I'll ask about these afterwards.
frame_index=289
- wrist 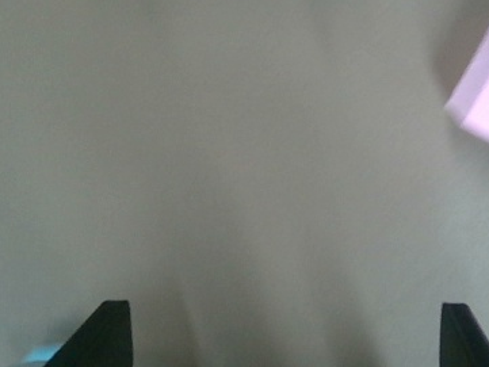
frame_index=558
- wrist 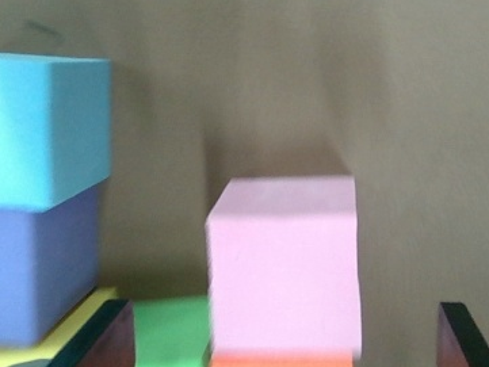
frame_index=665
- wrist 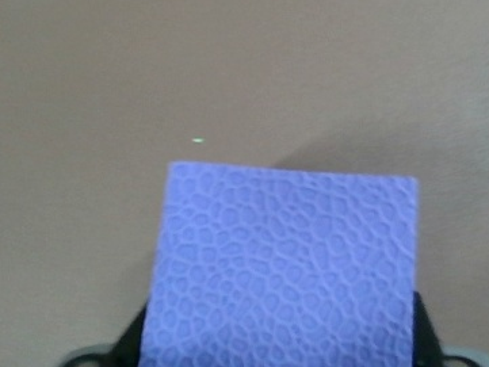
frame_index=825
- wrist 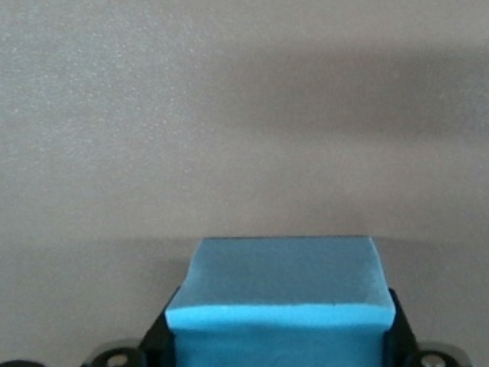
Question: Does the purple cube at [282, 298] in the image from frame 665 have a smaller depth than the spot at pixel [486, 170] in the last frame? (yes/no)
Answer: yes

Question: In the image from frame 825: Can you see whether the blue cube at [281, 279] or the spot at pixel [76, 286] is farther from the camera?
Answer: spot at pixel [76, 286]

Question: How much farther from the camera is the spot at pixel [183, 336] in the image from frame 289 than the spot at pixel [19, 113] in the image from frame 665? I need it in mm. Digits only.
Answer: 192

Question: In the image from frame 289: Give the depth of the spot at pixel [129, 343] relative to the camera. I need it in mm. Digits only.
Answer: 162

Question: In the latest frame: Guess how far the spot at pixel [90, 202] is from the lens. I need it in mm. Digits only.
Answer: 191

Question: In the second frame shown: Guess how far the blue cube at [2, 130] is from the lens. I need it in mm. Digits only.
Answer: 211

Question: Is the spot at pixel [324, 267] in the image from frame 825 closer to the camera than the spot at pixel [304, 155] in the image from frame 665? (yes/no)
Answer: yes

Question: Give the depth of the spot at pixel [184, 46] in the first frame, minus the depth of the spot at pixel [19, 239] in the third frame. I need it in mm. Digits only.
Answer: 136

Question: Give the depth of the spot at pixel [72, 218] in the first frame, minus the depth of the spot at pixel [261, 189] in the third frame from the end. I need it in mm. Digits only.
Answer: 142

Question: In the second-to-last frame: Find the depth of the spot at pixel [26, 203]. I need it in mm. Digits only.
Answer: 200

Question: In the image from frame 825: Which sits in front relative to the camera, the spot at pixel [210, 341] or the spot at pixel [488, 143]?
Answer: spot at pixel [210, 341]

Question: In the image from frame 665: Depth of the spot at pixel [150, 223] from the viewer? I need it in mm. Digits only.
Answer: 191

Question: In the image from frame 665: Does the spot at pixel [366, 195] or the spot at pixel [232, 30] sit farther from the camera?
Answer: spot at pixel [232, 30]

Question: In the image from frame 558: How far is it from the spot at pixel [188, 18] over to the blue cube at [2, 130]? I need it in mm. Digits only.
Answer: 97

